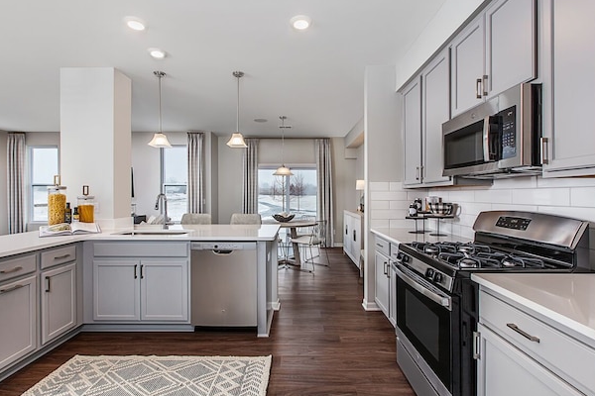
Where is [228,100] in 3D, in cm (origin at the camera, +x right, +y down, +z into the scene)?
(-101, -142, 469)

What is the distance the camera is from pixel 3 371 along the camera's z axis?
205 centimetres

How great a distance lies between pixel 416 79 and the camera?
9.79ft

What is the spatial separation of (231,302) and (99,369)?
1.02 m

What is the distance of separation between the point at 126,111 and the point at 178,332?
2.44 metres

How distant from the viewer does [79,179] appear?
330 centimetres

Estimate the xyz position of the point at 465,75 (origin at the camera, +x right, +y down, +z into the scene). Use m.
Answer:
(1.11, -0.81, 2.17)

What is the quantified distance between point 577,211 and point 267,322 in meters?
2.29

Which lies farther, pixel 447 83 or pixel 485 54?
pixel 447 83

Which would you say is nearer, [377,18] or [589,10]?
[589,10]

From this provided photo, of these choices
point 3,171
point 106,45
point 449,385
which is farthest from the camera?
point 3,171

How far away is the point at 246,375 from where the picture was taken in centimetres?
212

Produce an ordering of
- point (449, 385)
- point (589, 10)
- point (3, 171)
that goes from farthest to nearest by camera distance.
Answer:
point (3, 171), point (449, 385), point (589, 10)

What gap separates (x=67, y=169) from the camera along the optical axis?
3.30 m

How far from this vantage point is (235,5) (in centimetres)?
233

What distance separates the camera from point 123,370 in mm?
2173

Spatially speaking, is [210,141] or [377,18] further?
[210,141]

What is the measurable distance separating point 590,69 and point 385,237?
6.06 feet

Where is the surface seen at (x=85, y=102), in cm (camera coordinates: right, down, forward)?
(-220, -99, 332)

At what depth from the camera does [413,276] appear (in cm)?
190

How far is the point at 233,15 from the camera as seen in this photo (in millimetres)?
2460

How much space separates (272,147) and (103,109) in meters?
4.50

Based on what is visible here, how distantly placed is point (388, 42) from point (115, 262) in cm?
310
